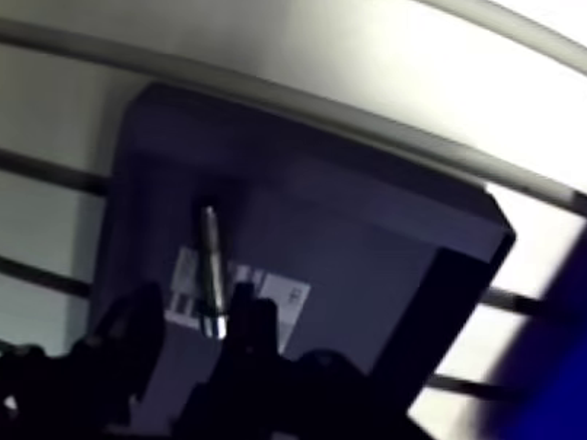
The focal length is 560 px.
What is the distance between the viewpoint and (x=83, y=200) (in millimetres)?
201

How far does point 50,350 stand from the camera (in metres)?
0.237

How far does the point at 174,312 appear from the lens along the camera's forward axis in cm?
21.4

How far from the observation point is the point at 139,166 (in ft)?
0.603

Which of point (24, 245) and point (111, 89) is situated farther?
point (24, 245)

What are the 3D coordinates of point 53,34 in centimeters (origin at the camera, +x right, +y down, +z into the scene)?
(-8.4, -6.6, 17.6)

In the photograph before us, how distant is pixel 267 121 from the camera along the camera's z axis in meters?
0.171

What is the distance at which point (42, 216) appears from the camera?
0.204 meters

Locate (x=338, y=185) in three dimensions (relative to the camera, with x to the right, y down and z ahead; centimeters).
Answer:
(1.3, -1.0, 16.2)

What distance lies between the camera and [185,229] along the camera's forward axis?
0.197 meters

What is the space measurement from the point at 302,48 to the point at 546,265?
127 mm

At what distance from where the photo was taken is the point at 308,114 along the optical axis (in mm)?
187

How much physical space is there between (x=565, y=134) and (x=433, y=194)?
0.062 metres

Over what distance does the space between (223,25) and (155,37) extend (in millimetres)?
23

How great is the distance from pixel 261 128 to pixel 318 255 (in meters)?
0.056

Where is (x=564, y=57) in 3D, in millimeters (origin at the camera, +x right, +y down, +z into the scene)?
(95, -58, 174)

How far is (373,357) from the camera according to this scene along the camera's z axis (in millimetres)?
223

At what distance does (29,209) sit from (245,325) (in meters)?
0.111

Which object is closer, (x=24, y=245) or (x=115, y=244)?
(x=115, y=244)

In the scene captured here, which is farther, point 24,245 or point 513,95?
point 24,245

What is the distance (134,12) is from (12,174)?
8.1cm
